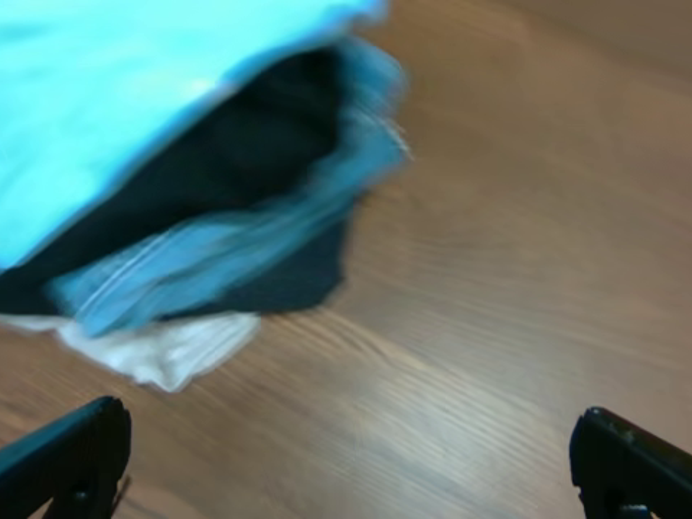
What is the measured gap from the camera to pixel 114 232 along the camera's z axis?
0.220 meters

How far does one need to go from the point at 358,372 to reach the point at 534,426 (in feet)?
0.440

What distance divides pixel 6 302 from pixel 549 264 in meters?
0.386

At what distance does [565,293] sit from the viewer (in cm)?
37.6

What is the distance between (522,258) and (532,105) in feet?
0.530

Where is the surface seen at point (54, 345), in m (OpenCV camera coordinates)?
(-0.216, 0.064, 0.348)

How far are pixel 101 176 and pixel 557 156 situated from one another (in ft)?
1.235

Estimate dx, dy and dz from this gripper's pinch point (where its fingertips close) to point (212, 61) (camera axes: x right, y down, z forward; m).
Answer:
(-0.058, -0.120, 0.108)

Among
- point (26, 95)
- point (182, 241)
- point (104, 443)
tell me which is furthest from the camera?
point (182, 241)

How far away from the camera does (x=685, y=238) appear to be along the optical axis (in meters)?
0.398

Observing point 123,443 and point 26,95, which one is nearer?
point 123,443

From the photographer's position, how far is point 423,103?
44.1cm

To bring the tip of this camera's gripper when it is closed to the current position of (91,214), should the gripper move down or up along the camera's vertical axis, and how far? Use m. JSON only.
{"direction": "up", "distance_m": 0.054}

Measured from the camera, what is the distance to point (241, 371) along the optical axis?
0.346 metres

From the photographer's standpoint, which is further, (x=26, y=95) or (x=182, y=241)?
(x=182, y=241)

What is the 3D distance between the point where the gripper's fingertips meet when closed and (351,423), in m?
0.254

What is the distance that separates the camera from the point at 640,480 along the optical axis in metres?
0.074

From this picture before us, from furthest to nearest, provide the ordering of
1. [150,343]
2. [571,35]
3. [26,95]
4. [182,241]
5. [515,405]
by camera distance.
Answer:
1. [571,35]
2. [515,405]
3. [150,343]
4. [182,241]
5. [26,95]

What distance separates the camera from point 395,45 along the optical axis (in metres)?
0.466

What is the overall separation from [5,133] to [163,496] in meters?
0.243

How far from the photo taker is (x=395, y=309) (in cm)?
36.7

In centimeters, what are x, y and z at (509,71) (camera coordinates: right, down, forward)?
(16.2, -18.6, 45.9)

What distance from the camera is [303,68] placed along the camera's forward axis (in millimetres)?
221

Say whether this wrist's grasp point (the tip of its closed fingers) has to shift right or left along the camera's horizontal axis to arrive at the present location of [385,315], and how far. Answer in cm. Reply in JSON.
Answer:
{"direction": "right", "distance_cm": 3.0}

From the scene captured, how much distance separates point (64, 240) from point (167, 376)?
0.435ft

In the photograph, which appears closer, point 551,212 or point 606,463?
point 606,463

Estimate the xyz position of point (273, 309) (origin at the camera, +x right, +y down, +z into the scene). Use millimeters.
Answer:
(-51, 35, 331)
